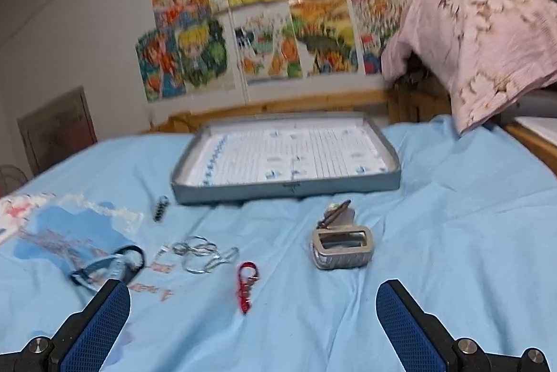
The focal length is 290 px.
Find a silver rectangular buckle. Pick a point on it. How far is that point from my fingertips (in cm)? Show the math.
Where the fingertips would meet: pixel (252, 280), depth: about 12.9 cm
Silver rectangular buckle: pixel (343, 254), depth: about 26.6 cm
Forward = object depth - fingertip depth = 26.6 - 12.9 = 13.7 cm
Right of the fingertips: about 8.8 cm
Down from the fingertips: about 1.6 cm
Straight-line distance = sqrt(forward^2 + right^2 + down^2) = sqrt(13.7^2 + 8.8^2 + 1.6^2) = 16.4 cm
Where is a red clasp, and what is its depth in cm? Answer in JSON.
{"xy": [246, 287], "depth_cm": 26.8}
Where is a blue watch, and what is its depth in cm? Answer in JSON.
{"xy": [110, 268], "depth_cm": 30.7}
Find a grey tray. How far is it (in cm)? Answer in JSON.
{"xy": [286, 187], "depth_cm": 40.5}
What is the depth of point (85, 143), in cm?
168.0
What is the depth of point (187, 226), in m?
0.407
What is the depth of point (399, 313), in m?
0.085
